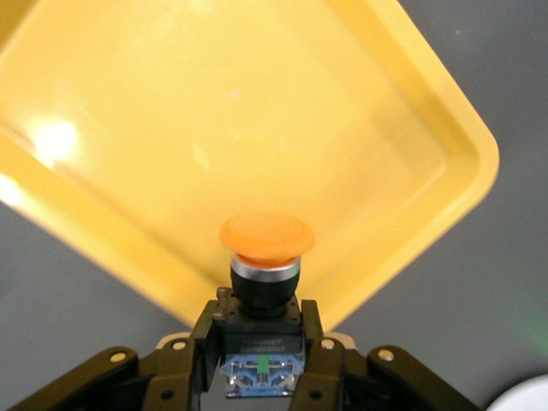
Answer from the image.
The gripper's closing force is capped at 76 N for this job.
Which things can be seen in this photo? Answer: A yellow tray, a black gripper with an orange-topped part, a grey surface and part of a white object are in view.
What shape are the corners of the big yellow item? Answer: Rounded
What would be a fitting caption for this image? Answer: Robot gripper over a yellow tray
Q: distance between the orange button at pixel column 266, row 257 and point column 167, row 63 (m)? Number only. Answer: 0.17
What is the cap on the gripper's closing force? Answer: 76 N
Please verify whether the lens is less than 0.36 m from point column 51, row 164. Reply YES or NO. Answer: YES.
